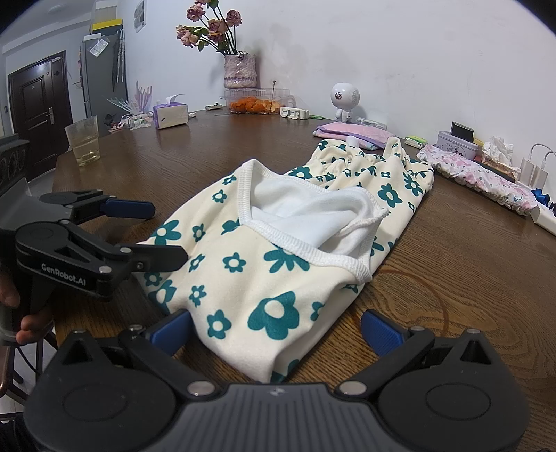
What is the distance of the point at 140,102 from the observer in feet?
6.24

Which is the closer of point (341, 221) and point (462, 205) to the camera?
point (341, 221)

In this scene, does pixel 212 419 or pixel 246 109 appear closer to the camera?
pixel 212 419

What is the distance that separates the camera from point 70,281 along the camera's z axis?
0.334 ft

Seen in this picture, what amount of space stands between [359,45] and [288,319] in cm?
77.0

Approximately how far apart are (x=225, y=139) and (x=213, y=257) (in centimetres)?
40.9

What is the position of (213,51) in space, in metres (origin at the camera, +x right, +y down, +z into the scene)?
(-0.312, -0.983, 0.979)

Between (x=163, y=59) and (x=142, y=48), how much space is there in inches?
22.12

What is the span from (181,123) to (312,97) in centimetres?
42.6

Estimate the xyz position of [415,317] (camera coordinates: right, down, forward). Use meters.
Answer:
(0.092, 0.044, 0.150)

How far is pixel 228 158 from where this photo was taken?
385mm

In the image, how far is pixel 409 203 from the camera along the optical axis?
9.77 inches

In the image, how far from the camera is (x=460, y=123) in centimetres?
44.8

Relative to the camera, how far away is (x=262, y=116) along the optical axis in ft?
2.33

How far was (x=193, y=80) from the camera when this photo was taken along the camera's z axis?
47.46 inches

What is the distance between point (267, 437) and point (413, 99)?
0.73 metres

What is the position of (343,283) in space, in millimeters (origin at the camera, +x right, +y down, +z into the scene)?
(36, 17, 133)

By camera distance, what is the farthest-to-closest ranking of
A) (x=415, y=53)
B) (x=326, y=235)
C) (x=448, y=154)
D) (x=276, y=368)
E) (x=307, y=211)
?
(x=415, y=53) > (x=448, y=154) > (x=307, y=211) > (x=326, y=235) > (x=276, y=368)

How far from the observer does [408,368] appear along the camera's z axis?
0.06 m

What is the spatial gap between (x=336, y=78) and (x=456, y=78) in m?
0.36

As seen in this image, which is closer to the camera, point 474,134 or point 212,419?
point 212,419

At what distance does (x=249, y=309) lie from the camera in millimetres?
128

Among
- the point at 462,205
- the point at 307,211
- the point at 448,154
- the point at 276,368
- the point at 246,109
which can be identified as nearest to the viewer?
the point at 276,368
